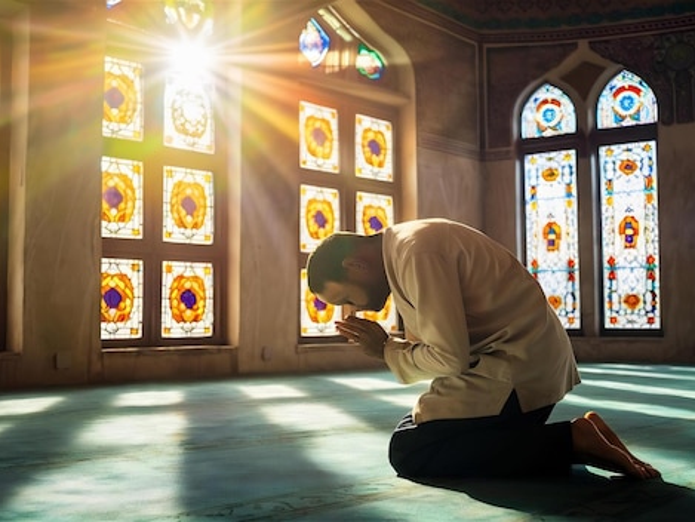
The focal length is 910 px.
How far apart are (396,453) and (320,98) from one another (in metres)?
6.51

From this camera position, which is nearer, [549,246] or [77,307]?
[77,307]

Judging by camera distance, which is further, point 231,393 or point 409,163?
point 409,163

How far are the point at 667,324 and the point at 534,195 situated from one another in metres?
2.07

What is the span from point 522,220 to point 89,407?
21.5 feet

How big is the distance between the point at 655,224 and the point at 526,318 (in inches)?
303

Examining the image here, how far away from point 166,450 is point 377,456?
86 cm

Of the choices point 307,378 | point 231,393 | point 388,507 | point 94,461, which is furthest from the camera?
point 307,378

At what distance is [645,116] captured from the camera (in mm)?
10136

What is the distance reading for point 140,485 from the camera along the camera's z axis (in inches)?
114

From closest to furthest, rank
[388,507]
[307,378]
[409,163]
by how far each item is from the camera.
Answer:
[388,507] → [307,378] → [409,163]

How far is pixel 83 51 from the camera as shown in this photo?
7.11 metres

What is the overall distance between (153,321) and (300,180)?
211 cm

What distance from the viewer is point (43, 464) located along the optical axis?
10.9 ft

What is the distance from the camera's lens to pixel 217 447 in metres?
3.77

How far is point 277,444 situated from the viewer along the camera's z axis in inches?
152

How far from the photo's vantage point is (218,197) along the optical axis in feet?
27.2

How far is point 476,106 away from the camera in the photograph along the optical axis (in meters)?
10.8

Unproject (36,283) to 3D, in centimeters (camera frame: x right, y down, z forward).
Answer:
(-231, 17, 670)

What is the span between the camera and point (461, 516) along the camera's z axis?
243 centimetres

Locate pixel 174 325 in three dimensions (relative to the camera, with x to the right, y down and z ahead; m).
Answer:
(-1.50, 0.56, 7.84)

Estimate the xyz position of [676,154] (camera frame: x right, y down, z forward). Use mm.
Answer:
(3487, -1124, 9848)

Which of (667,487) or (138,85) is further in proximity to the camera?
(138,85)
